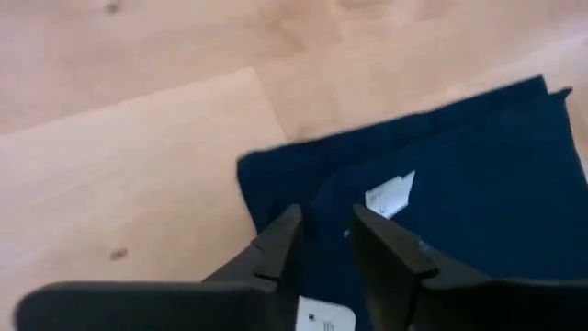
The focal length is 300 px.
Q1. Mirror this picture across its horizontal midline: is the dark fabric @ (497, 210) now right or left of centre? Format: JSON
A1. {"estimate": "right"}

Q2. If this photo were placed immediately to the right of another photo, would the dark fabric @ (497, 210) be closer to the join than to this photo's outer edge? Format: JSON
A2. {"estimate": "no"}

